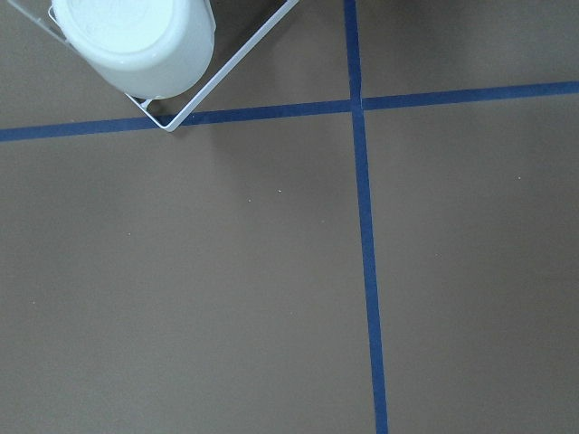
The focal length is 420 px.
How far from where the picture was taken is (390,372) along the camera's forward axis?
0.343m

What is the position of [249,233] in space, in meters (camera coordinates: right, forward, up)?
(-0.033, 0.341, -0.012)

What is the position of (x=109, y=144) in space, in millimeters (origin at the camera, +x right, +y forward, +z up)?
(-145, 340, 61)

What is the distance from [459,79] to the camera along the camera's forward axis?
0.335m

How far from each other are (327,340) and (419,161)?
16.2 centimetres

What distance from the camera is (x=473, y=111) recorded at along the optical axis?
0.335 m

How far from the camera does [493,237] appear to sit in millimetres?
339

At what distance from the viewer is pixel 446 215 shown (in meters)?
0.339

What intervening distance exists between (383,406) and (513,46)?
0.308 meters

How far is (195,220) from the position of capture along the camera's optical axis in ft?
1.119

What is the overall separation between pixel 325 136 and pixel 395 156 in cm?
5.9

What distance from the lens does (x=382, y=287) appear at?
0.341 metres

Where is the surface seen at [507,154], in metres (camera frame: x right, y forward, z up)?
(0.174, 0.336, 0.052)

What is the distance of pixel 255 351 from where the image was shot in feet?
1.128

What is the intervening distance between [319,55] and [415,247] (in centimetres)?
17.2

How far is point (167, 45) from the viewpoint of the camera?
0.183 m

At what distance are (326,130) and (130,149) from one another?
0.158m

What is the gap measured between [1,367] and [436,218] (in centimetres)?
37.8
